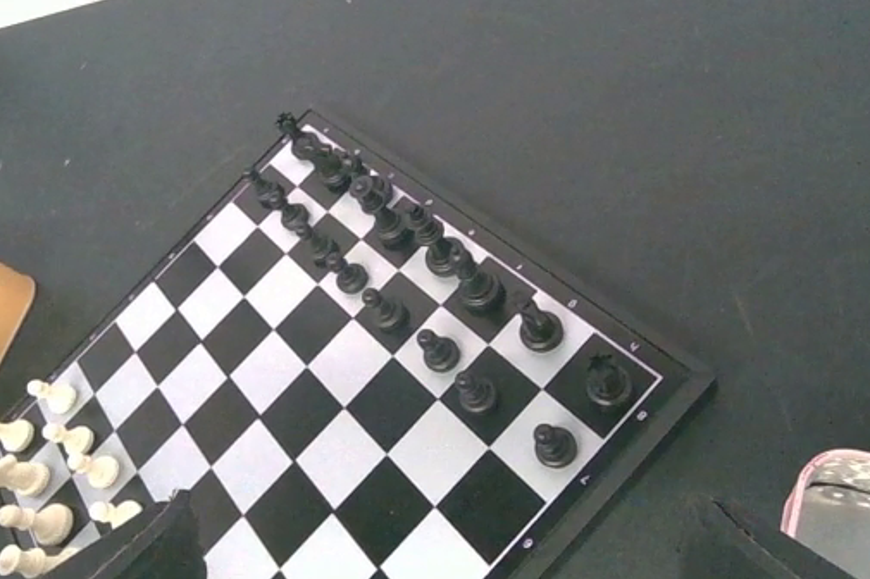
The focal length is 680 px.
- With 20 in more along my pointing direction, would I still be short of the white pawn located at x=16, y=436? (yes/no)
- no
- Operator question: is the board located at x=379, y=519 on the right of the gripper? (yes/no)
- no
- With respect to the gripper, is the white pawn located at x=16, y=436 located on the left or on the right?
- left
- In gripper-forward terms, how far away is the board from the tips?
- 5.2 in
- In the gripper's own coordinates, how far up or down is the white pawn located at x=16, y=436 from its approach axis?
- down: 6.0 in
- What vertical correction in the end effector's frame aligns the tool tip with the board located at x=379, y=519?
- down: 4.9 in
